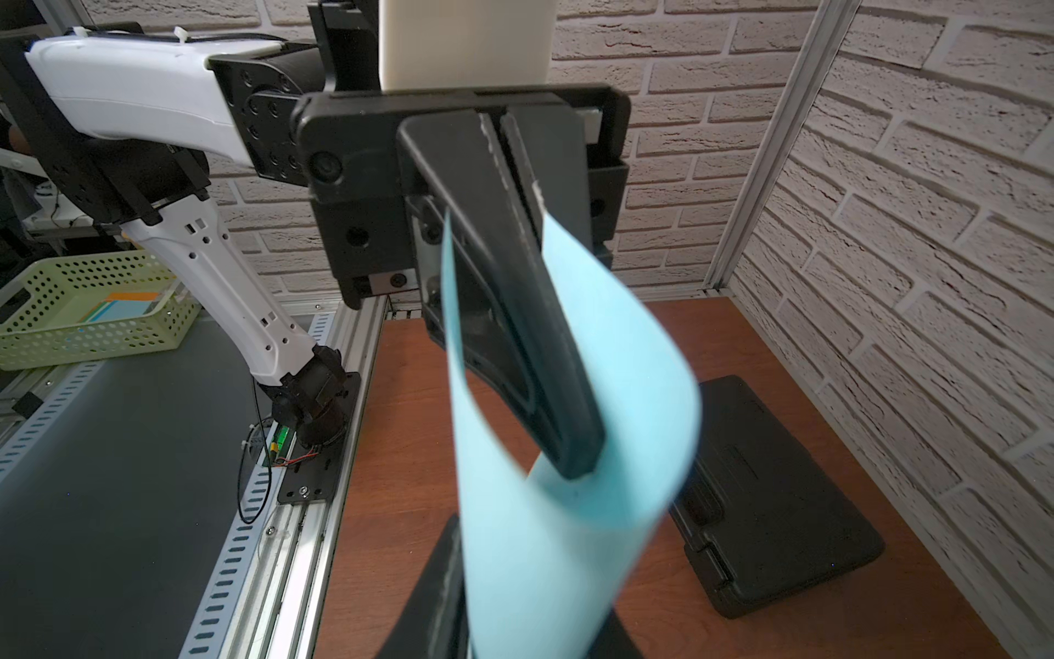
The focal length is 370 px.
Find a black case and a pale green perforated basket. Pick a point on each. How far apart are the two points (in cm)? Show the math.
Black case: pixel (774, 531), depth ≈ 39.0 cm
Pale green perforated basket: pixel (78, 275), depth ≈ 74.0 cm
Offset across the image ≈ 118.5 cm
Depth offset = 74.0 - 39.0 = 35.0 cm
Straight-line distance = √(offset across the image² + depth offset²) = √(118.5² + 35.0²) = 123.6 cm
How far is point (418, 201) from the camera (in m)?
0.102
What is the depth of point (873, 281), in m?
0.513
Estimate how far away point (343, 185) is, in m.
0.110
